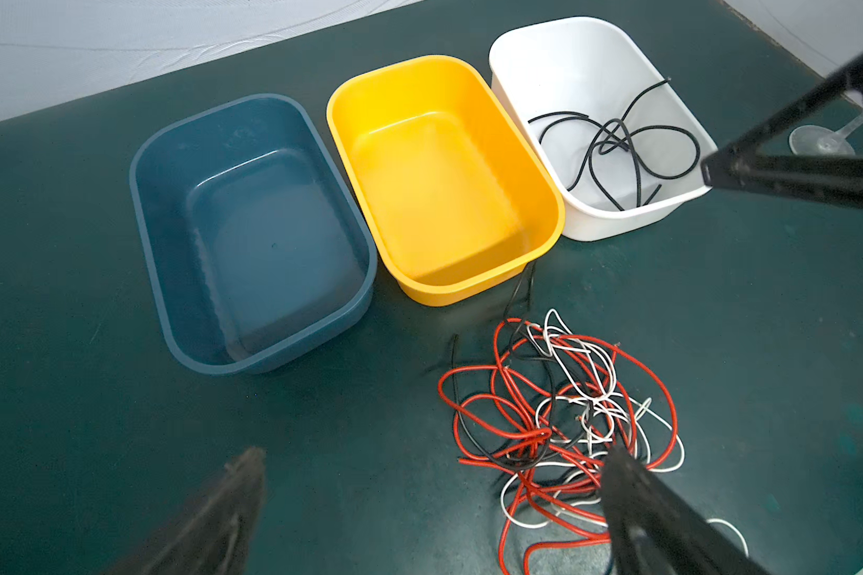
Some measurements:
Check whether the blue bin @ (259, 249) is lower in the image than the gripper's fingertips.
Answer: No.
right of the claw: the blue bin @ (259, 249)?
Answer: No.
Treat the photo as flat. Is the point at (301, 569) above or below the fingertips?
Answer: Below.
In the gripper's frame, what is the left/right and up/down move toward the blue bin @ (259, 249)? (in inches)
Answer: left 6.7, then down 2.0
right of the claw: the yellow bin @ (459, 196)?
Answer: Yes.
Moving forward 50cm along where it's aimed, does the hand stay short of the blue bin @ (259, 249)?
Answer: No.
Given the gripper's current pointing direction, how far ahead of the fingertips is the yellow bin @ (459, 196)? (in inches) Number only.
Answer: 12.1
